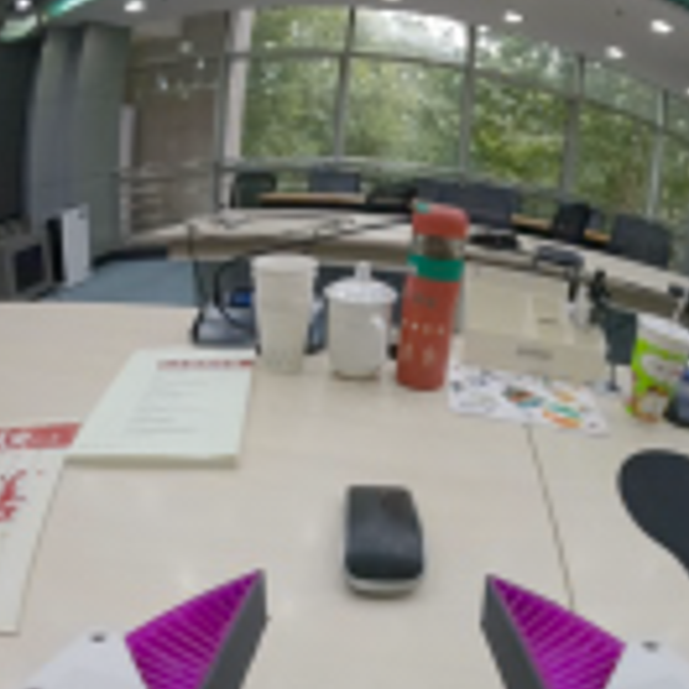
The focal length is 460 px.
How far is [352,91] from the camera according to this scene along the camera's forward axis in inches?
185.99

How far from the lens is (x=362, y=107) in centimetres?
479.7

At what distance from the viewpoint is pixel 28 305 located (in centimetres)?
89.2

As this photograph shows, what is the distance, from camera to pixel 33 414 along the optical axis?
18.11 inches

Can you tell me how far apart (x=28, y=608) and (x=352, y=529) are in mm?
255

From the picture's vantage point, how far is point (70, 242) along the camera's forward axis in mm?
3696

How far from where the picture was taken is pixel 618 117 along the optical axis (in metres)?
4.365

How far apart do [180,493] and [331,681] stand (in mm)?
213

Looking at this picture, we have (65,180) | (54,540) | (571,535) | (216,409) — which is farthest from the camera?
(65,180)

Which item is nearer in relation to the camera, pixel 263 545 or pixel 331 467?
pixel 263 545

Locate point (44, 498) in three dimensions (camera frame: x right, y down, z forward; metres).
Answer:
(-0.274, 0.125, 0.327)

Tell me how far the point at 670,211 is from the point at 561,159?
5.493 feet

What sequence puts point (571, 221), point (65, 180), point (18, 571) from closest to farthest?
point (18, 571), point (571, 221), point (65, 180)

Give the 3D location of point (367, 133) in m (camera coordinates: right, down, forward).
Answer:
(0.230, -2.475, 4.908)

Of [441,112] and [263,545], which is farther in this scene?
[441,112]

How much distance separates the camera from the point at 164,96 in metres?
4.593

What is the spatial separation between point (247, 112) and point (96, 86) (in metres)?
1.908

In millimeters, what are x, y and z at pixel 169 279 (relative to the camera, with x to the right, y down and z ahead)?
(-1597, -634, 3957)

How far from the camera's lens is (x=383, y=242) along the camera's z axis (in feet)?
5.539

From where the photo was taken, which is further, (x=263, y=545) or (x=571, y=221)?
(x=571, y=221)

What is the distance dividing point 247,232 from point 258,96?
399.3 centimetres

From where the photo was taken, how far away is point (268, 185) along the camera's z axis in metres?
4.548

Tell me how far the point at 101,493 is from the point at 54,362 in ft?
1.162
